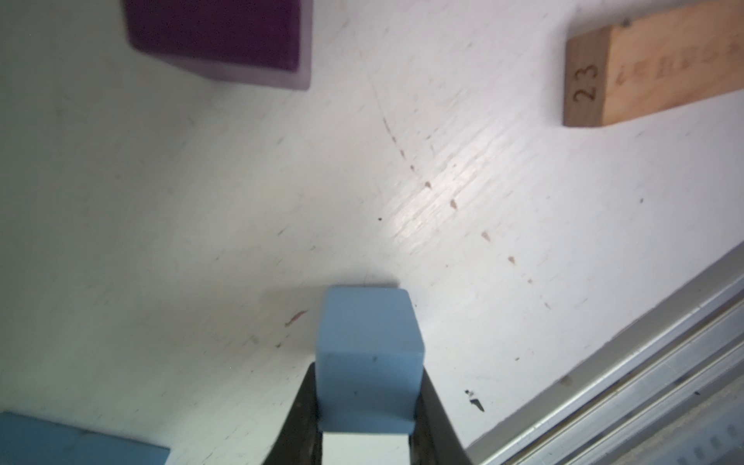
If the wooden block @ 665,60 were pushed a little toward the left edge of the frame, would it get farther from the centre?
No.
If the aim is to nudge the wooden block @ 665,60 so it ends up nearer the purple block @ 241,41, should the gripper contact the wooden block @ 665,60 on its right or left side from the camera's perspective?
Right.
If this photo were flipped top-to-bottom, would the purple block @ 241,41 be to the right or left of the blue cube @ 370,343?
Left.
